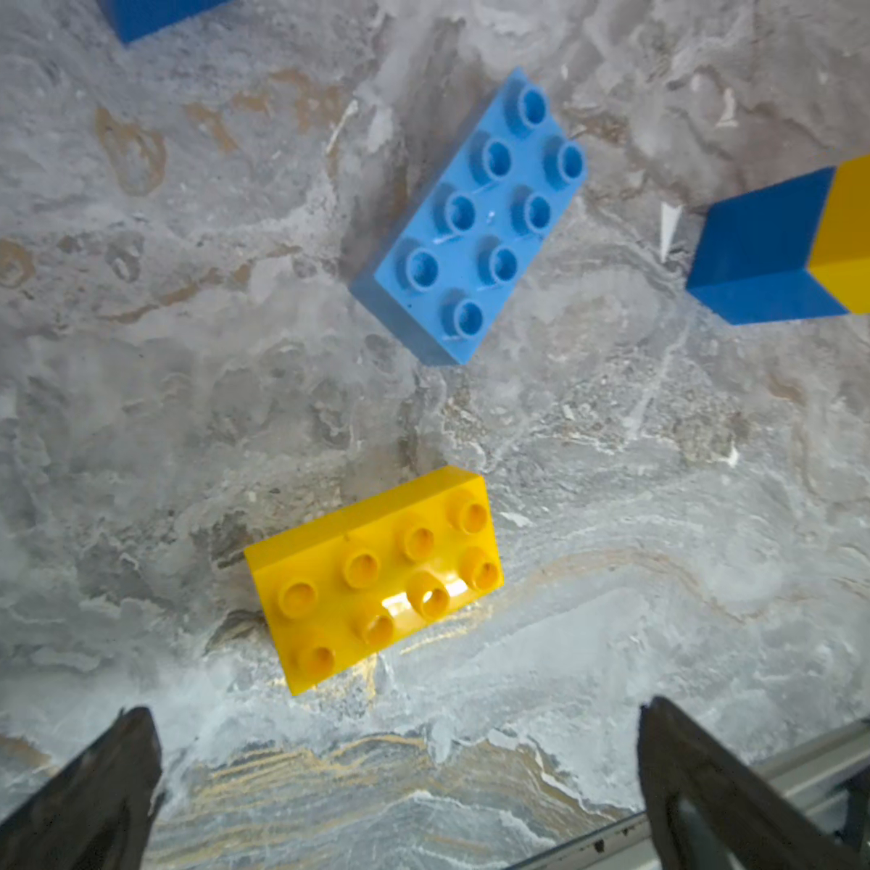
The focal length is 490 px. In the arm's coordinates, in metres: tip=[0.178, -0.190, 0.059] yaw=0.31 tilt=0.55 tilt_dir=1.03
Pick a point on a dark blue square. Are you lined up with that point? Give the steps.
Dark blue square: at (752, 279)
Going straight down, the gripper lands at: (356, 657)
Gap right in the picture ≈ 0.137 m
Gap up in the picture ≈ 0.093 m
Picture right, in the arm's axes = (cos(yaw), sin(yaw)) = (cos(0.31), sin(0.31)) = (0.952, 0.305)
Picture up, in the arm's axes = (-sin(yaw), cos(yaw)) = (-0.305, 0.952)
Move = gap right × picture right + gap up × picture up = 0.137 × (0.952, 0.305) + 0.093 × (-0.305, 0.952) = (0.102, 0.130) m
New position = tip + move = (0.178, -0.190) + (0.102, 0.130) = (0.280, -0.060) m
Distance to move = √(0.102² + 0.130²) = 0.165 m
Lined up (within 0.02 m)? 0.165 ≥ 0.02, so no
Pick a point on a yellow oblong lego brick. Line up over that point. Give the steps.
Yellow oblong lego brick: at (355, 578)
Going straight down, the gripper lands at: (356, 657)
Gap right in the picture ≈ 0.001 m
Gap up in the picture ≈ 0.019 m
Picture right, in the arm's axes = (cos(yaw), sin(yaw)) = (cos(0.31), sin(0.31)) = (0.952, 0.305)
Picture up, in the arm's axes = (-sin(yaw), cos(yaw)) = (-0.305, 0.952)
Move = gap right × picture right + gap up × picture up = 0.001 × (0.952, 0.305) + 0.019 × (-0.305, 0.952) = (-0.005, 0.018) m
New position = tip + move = (0.178, -0.190) + (-0.005, 0.018) = (0.173, -0.172) m
Distance to move = √((-0.005)² + 0.018²) = 0.019 m
Lined up before the move (within 0.02 m)? 0.019 < 0.02, so yes
